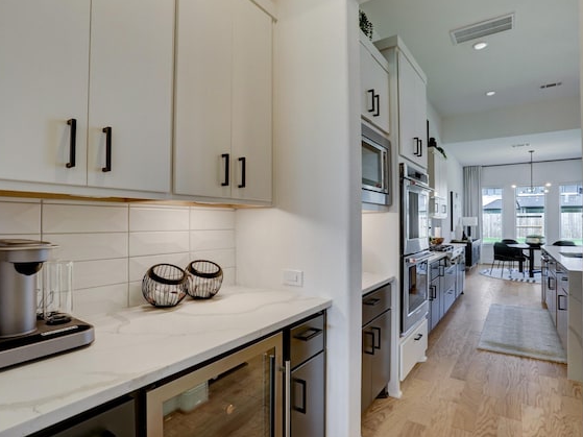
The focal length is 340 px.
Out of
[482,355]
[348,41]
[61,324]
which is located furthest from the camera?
[482,355]

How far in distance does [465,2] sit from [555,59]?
210 cm

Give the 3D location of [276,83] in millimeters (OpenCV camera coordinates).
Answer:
(-82, -750, 1895)

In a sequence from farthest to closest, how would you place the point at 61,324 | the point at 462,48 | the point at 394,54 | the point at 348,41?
the point at 462,48, the point at 394,54, the point at 348,41, the point at 61,324

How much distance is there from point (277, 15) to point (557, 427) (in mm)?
2987

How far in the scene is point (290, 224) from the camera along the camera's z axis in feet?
6.04

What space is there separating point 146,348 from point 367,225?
6.19 ft

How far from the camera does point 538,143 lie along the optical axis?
6.79 metres

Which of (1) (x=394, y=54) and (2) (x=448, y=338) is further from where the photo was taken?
(2) (x=448, y=338)

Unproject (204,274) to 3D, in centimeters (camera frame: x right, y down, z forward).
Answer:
(-42, 27, 166)

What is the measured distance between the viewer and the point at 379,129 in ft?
7.58

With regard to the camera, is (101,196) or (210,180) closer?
(101,196)

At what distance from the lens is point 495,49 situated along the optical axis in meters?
4.07

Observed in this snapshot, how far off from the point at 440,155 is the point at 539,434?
3.89 m

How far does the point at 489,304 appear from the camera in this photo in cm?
511

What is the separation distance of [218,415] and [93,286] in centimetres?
72

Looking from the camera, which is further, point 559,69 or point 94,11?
point 559,69

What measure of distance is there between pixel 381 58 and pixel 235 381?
2.21m

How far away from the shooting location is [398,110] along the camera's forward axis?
253cm

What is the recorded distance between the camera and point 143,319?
52.3 inches

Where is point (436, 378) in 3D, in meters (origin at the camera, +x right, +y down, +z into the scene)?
(1.17, 1.29, 2.75)

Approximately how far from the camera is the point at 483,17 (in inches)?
133

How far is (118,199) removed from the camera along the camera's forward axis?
141cm
